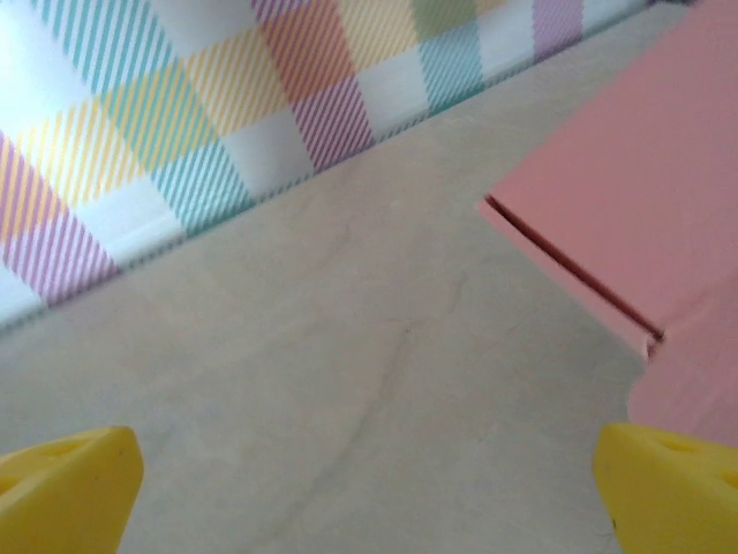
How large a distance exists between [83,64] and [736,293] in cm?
50.9

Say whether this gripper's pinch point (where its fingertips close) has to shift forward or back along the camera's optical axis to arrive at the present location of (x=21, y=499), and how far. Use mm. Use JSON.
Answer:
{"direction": "back", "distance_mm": 29}

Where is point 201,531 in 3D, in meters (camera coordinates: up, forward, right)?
(-0.159, 0.283, -0.102)

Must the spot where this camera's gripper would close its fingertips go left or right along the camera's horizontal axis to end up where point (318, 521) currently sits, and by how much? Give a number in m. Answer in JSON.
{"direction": "left", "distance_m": 0.027}

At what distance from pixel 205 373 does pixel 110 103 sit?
285mm

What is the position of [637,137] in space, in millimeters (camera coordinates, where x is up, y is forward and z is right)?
(58, 184, 113)

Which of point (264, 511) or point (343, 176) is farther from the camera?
point (343, 176)

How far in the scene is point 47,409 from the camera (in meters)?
0.39

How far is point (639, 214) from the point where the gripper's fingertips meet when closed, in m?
0.14

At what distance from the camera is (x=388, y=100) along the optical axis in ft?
1.87

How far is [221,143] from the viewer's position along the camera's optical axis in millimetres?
509

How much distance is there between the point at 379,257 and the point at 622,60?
0.42 m

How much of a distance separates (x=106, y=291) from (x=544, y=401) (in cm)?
45.3

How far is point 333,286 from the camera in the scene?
1.330ft

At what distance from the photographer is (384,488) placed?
0.894 feet

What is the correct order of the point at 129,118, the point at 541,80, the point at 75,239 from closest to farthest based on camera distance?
1. the point at 129,118
2. the point at 75,239
3. the point at 541,80

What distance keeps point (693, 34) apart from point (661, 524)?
0.21 metres

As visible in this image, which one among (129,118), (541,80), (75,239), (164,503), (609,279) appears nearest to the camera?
(609,279)

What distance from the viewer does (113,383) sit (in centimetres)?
39.3

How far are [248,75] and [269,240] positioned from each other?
17.9 centimetres

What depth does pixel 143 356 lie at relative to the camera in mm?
408

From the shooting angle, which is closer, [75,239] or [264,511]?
[264,511]

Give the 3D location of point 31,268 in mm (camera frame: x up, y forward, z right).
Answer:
(11, 488, -360)

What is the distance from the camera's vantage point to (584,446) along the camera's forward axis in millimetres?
260

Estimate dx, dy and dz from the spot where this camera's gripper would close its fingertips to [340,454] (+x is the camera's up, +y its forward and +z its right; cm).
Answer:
(-7.9, 20.2, -1.5)

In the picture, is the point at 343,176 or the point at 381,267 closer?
the point at 381,267

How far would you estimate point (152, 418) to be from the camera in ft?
1.17
